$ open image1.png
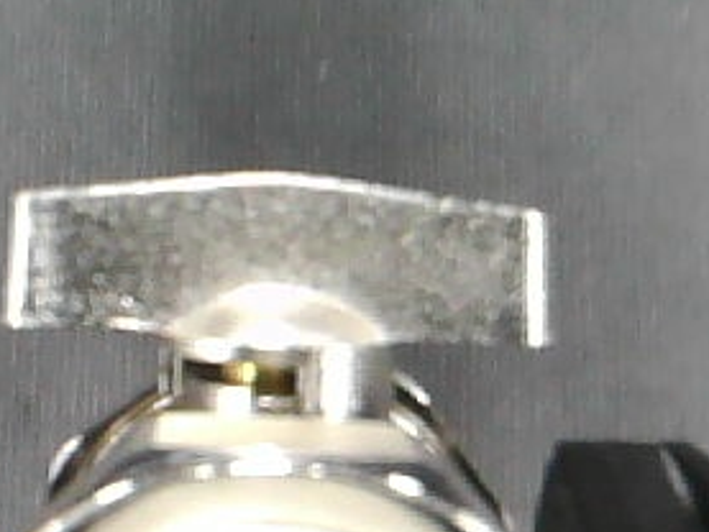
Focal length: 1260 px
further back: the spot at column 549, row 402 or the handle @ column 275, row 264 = the spot at column 549, row 402
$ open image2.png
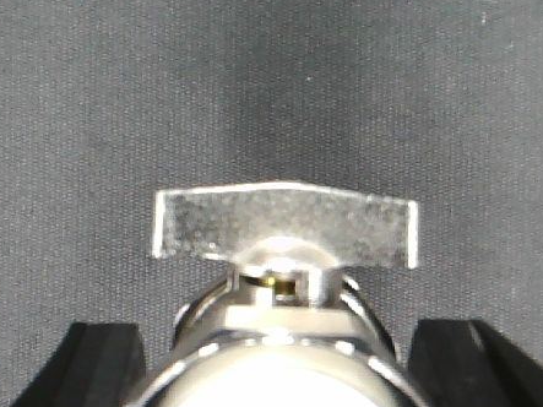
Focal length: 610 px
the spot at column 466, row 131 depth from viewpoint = 24 centimetres
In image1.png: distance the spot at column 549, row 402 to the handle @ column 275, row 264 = 17 centimetres
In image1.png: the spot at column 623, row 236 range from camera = 28 centimetres
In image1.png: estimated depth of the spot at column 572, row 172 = 28 centimetres
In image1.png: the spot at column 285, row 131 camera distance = 28 centimetres
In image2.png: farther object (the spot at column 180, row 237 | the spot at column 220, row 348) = the spot at column 180, row 237
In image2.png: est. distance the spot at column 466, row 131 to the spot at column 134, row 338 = 18 centimetres
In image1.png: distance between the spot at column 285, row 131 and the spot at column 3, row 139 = 6 centimetres
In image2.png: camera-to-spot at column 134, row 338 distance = 11 centimetres
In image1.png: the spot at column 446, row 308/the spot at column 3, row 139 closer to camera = the spot at column 446, row 308
